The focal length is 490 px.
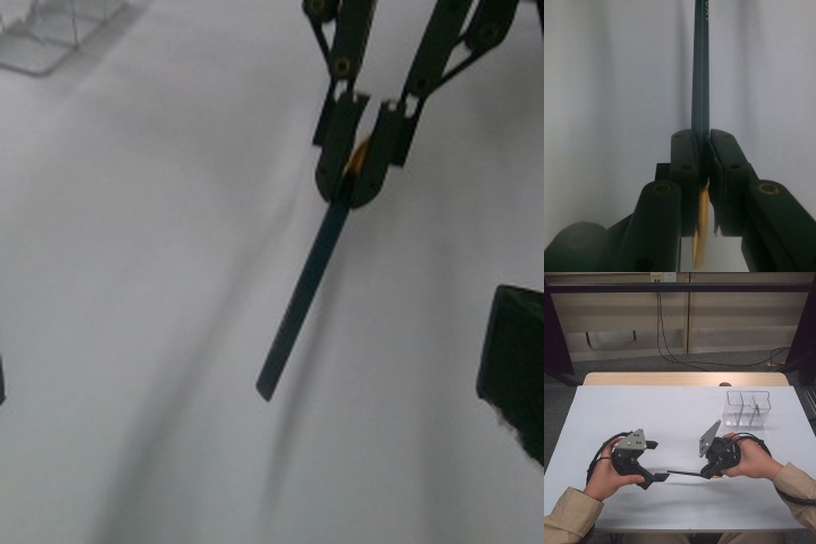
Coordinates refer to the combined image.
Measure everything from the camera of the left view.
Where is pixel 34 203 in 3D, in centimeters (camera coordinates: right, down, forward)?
(-11.3, -3.3, 22.0)

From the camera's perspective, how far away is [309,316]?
21.0cm

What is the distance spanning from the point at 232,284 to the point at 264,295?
14 mm

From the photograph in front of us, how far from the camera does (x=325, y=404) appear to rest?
0.186 m

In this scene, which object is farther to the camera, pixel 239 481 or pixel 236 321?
pixel 236 321

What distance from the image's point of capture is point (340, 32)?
17.5 cm

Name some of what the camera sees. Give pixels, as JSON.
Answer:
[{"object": "pencil", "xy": [300, 300]}]

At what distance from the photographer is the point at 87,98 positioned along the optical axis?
0.281 meters

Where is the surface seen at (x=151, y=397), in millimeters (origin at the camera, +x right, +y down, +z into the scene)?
(-44, 45, 172)

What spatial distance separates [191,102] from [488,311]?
0.645ft

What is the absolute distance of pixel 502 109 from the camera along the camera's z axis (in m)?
0.351

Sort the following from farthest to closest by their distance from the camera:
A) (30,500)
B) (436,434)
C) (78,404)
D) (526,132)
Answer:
(526,132) > (436,434) > (78,404) > (30,500)

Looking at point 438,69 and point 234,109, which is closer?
point 438,69

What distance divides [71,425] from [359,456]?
100mm

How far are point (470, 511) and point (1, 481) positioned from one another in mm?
152

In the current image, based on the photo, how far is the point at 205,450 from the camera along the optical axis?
165mm

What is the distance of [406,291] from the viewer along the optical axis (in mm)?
230

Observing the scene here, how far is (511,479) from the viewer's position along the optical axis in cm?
18.3
